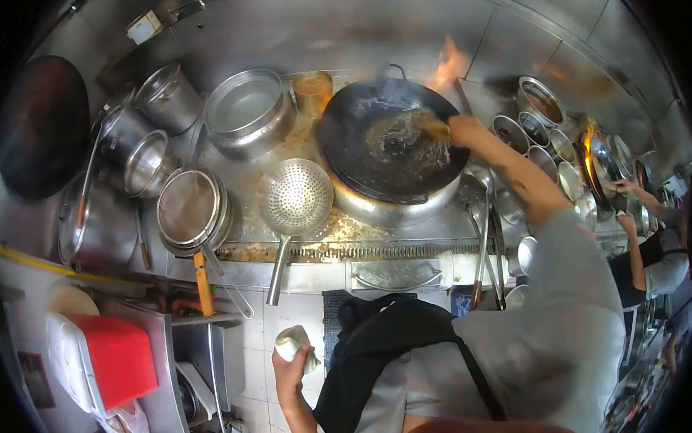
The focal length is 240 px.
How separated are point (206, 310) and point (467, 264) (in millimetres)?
753

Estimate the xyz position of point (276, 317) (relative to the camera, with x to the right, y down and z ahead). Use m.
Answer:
(-0.437, 0.633, 1.353)

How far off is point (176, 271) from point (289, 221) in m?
0.493

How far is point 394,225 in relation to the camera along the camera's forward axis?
30.70 inches

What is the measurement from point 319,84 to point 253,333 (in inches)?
56.10

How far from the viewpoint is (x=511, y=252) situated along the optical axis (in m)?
0.675

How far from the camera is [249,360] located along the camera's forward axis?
1.239m

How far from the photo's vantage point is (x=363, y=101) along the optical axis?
0.726 m

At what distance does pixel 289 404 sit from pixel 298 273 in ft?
1.265

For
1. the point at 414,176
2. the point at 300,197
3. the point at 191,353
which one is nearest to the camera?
the point at 414,176

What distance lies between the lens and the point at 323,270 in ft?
2.209

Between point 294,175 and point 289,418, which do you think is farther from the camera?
point 294,175

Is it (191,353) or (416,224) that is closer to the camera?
(416,224)

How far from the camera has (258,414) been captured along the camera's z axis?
107.1 cm

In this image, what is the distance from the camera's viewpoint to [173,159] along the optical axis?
30.40 inches

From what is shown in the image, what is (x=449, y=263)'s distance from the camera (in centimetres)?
64.0

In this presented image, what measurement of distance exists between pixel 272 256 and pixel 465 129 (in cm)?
67.7

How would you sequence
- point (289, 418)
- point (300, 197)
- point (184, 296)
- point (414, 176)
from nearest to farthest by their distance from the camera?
point (289, 418) → point (414, 176) → point (300, 197) → point (184, 296)

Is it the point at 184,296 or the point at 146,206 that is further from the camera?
the point at 184,296

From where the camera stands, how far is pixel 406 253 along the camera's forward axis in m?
0.752

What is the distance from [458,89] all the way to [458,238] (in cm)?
71.8

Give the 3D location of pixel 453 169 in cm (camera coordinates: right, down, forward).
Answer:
(30.4, -13.6, 61.3)

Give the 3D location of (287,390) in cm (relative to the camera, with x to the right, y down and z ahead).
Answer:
(-11.4, 33.5, 35.6)
